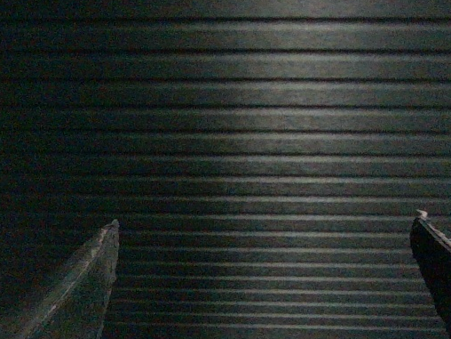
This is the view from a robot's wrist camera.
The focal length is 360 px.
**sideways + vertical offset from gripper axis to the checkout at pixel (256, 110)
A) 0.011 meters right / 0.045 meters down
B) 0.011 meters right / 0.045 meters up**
A)

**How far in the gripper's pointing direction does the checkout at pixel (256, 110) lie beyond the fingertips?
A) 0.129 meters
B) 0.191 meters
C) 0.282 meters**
B)

